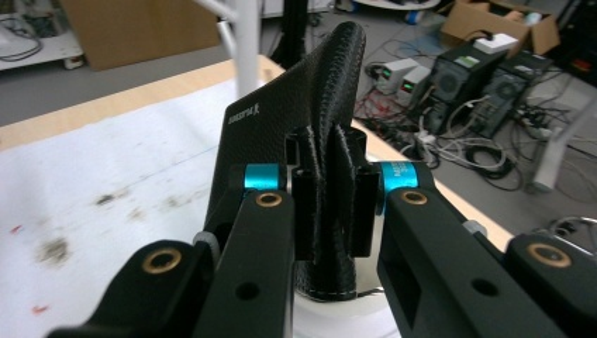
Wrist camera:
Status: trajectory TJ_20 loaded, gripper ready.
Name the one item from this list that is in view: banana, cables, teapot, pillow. cables
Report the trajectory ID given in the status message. TJ_20
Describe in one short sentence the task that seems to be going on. A gripper is holding a black textured case-like object over a table.
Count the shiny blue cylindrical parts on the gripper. two
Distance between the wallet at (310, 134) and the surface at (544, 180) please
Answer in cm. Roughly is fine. Approximately 156 cm
